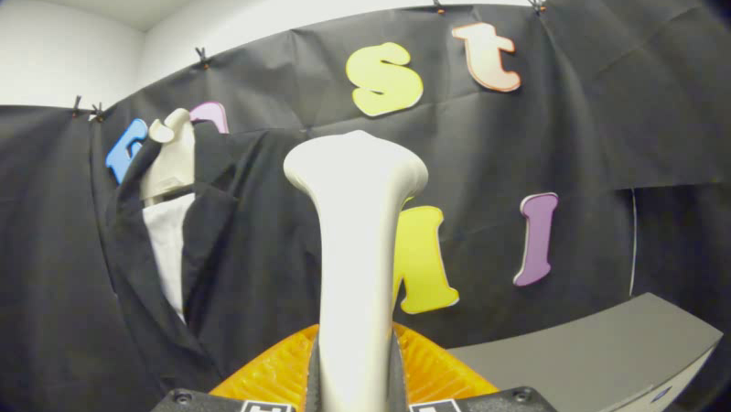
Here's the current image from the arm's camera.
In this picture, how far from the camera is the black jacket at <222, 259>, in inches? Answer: 12.0 inches
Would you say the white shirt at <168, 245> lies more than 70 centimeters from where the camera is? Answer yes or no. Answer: No
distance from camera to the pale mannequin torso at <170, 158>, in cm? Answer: 35.1 centimeters
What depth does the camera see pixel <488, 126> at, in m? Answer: 0.701 meters
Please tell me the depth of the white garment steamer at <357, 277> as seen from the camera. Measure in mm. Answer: 123 millimeters
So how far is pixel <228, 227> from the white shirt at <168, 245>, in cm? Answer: 11.3 centimeters
